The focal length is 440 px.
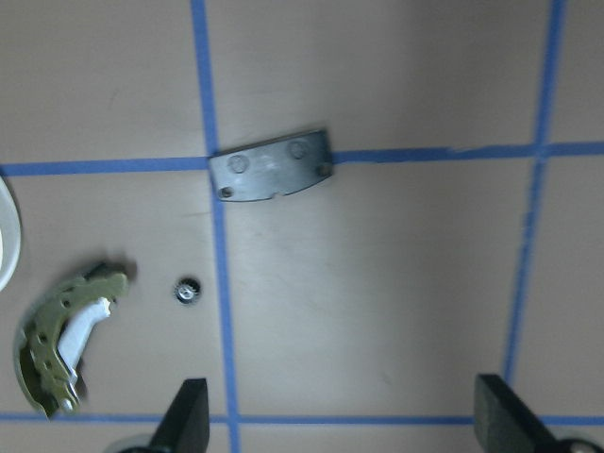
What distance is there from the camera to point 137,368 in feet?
1.287

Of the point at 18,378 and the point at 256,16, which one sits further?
the point at 18,378

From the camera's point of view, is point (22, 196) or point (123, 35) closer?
point (123, 35)

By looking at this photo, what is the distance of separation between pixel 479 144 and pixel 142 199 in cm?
25.9

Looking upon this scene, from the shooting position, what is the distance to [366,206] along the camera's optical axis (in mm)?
338

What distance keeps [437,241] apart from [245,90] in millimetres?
186

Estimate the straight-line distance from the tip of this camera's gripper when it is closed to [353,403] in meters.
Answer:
0.256

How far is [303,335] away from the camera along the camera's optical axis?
375mm

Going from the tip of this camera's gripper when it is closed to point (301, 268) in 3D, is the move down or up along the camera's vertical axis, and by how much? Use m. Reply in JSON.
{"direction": "up", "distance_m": 0.025}

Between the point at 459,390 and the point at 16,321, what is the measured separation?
39.3 centimetres

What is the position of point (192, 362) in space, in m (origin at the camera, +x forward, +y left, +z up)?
(0.388, 0.099, -0.119)

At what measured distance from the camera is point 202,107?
1.051 feet

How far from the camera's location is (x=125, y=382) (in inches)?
15.65

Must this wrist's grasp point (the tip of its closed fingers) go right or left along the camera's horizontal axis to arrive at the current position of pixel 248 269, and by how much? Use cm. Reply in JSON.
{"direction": "left", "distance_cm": 5.8}

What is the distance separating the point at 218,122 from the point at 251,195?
2.33 inches

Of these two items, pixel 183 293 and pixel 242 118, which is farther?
pixel 183 293

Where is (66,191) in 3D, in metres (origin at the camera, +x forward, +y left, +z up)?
(0.344, 0.187, 0.029)

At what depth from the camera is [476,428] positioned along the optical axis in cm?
14.4

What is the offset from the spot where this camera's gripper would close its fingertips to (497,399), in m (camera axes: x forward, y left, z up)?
(-0.034, -0.044, 0.008)

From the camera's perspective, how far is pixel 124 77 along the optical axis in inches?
12.44

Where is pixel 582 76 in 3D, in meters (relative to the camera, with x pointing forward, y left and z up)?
(0.303, -0.194, 0.105)

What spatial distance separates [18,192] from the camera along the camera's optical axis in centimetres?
34.6

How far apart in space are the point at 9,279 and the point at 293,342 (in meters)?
0.246

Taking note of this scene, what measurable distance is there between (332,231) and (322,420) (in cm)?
18.2

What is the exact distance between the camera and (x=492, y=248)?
0.344 m

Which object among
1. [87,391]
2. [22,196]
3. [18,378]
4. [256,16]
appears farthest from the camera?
[87,391]

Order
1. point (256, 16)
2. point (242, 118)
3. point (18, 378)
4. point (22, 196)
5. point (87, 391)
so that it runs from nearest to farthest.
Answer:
point (256, 16)
point (242, 118)
point (22, 196)
point (18, 378)
point (87, 391)
